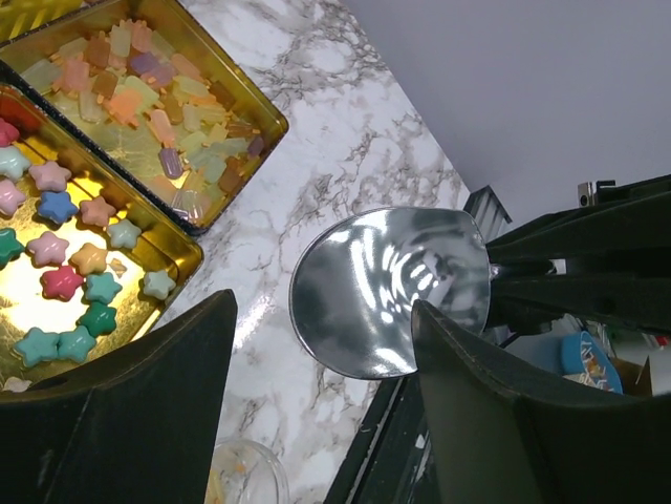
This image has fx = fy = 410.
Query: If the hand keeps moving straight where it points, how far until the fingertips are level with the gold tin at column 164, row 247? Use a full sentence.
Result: The remaining forward travel before the fingers are even with the gold tin at column 164, row 247 is 0.135 m.
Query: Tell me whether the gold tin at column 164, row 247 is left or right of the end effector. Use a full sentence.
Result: Horizontally, the gold tin at column 164, row 247 is offset from the gripper to the left.
